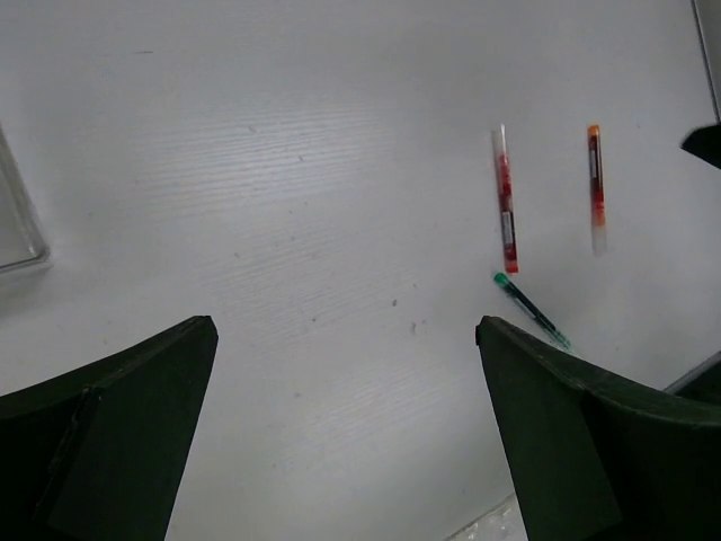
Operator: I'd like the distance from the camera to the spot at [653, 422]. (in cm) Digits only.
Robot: 6.1
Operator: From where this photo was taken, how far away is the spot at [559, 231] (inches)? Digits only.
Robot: 17.8
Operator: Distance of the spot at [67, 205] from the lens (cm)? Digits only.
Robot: 26.6
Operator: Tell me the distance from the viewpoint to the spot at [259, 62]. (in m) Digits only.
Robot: 0.324
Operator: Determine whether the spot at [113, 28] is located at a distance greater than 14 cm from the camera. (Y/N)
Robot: Y
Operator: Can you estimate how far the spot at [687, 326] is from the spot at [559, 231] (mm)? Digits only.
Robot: 248
